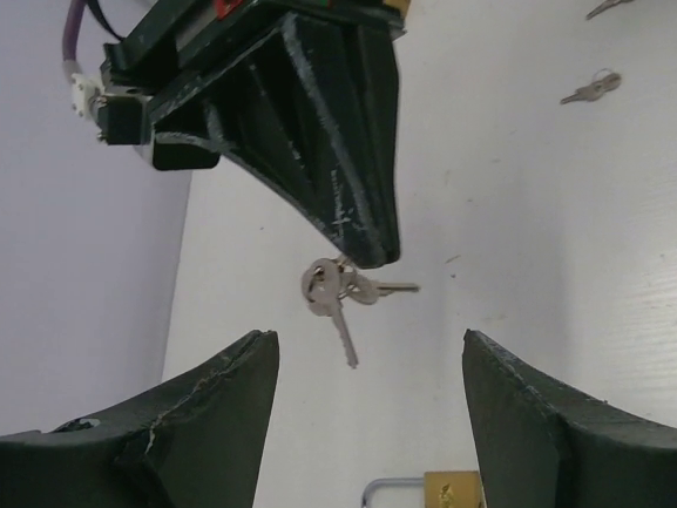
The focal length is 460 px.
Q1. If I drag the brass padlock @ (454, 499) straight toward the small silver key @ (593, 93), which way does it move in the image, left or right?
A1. Right

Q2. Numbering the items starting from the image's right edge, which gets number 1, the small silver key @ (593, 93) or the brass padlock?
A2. The small silver key

